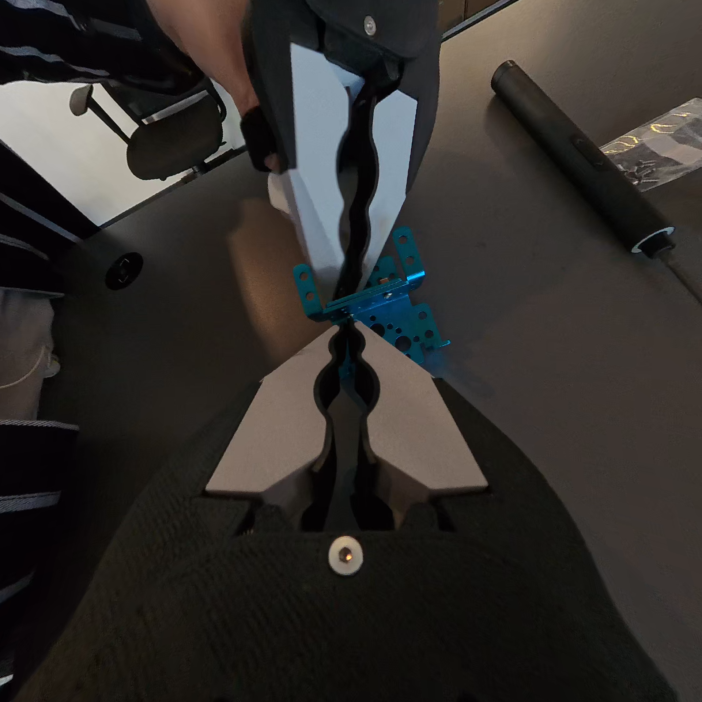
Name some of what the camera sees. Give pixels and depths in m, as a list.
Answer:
- office chair [170,140]: 1.478 m
- blue assembly [395,315]: 0.152 m
- table [531,380]: 0.135 m

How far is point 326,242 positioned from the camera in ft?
0.443

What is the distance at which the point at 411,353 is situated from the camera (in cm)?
14.9

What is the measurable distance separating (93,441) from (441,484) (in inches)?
8.50

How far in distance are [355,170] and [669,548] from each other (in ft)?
0.672

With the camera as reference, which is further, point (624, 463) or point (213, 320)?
point (213, 320)

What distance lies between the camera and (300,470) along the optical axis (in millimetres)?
68

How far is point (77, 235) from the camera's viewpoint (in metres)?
0.265

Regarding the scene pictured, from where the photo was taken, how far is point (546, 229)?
160mm

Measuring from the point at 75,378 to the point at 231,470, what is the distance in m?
0.214

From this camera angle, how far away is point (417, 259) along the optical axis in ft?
0.430

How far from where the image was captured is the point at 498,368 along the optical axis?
5.53 inches

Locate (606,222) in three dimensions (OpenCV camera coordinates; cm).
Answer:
(13.2, -6.6, 15.2)

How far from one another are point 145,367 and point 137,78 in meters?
0.192

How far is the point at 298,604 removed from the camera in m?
0.045

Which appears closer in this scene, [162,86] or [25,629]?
[25,629]

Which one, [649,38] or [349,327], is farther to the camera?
[649,38]

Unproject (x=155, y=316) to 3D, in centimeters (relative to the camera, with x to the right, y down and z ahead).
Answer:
(-13.8, -2.5, 20.8)
